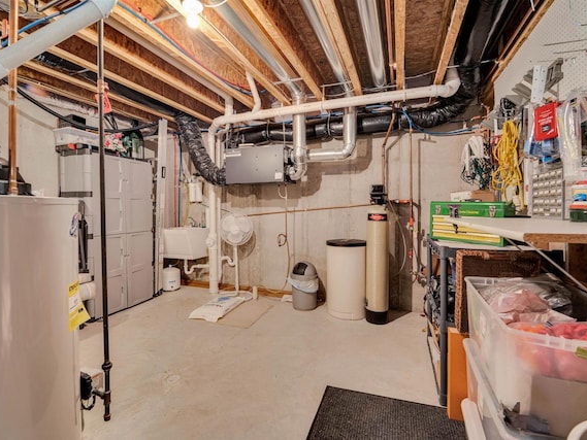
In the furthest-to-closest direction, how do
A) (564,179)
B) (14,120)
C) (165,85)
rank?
(165,85), (564,179), (14,120)

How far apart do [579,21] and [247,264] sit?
371 centimetres

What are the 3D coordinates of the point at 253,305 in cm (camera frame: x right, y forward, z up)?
(-50, 357, -106)

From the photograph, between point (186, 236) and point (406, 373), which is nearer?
point (406, 373)

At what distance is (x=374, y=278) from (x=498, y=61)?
2.12 m

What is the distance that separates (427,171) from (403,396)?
2349mm

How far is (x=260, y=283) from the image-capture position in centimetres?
407

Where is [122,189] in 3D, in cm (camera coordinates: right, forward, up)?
(-200, 332, 36)

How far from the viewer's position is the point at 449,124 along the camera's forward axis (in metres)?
3.21

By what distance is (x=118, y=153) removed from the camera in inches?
131

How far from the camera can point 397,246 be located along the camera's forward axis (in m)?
3.47

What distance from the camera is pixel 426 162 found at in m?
3.32

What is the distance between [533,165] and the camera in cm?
168

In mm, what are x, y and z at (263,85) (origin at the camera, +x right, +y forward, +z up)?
(-287, 2745, 1284)

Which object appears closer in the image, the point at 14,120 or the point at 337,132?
the point at 14,120

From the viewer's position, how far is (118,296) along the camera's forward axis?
10.7ft

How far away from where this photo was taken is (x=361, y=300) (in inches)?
124

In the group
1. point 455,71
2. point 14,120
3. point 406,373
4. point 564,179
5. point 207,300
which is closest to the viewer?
point 14,120

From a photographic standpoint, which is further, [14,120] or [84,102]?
[84,102]

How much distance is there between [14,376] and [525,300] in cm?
178

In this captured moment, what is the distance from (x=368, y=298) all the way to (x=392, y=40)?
238cm

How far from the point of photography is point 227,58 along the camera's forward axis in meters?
2.74

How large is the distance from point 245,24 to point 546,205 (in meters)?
2.05
